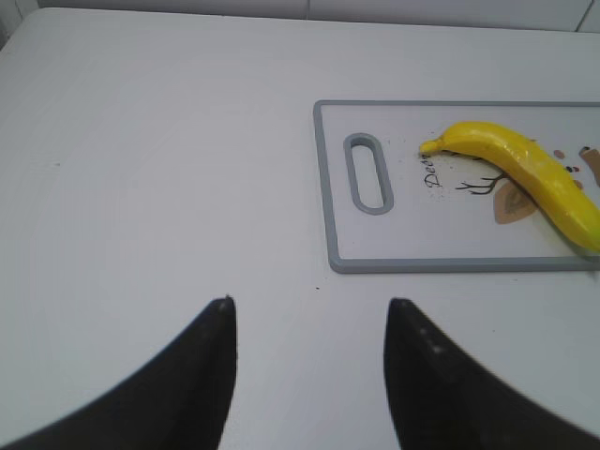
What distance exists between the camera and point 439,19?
66.2 cm

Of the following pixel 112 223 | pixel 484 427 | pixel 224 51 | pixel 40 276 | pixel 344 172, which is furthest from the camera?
pixel 224 51

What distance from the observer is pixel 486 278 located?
0.40 metres

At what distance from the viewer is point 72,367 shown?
33.5 cm

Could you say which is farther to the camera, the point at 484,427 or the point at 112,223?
the point at 112,223

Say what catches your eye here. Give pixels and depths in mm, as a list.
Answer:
- board [412, 235]: 416 mm

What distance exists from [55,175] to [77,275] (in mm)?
122

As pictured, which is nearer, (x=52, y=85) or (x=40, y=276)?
(x=40, y=276)

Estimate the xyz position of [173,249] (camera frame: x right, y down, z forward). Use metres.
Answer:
(-0.112, 0.033, 0.401)

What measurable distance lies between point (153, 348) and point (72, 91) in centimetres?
33.8

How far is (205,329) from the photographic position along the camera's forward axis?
9.8 centimetres

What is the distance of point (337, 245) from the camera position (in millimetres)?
405

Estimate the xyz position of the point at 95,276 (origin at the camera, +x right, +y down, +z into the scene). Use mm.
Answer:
(-171, 53, 382)

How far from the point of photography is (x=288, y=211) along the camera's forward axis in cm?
43.5

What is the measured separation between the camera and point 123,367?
0.34 m

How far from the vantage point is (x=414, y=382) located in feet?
0.31

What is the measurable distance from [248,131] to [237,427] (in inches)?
11.85

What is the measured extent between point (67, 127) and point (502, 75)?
0.52 m
